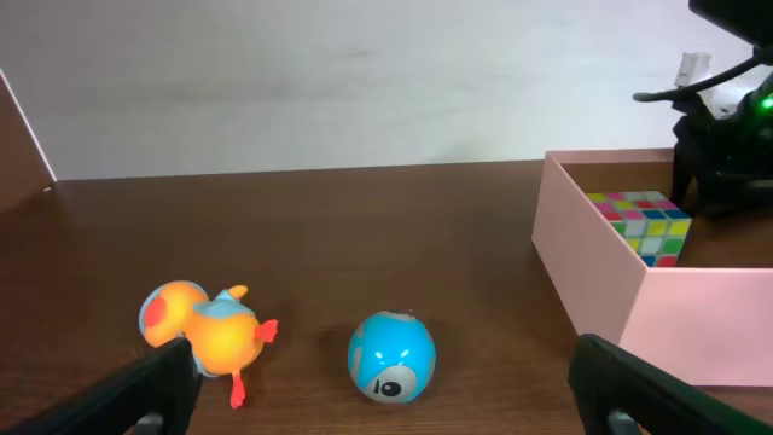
How far apart are the jaw tips and the cube at (647, 221)? Report lengths in mm. Format: JSON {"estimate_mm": 342}
How far does the camera sit from the orange toy at (219, 325)? Report lengths in mm. Format: JSON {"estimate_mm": 273}
Should the jaws be shifted right to match up with the orange toy at (219, 325)? Format: JSON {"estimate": false}
how much do we shift the wrist sideways to center the fingers on the ball at (390, 344)
Report lengths in mm. Format: JSON Count left as positive. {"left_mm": -2}
Determine the axial distance between the fingertips and the ball at (390, 344). Report lengths in mm. Format: JSON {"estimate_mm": 114}
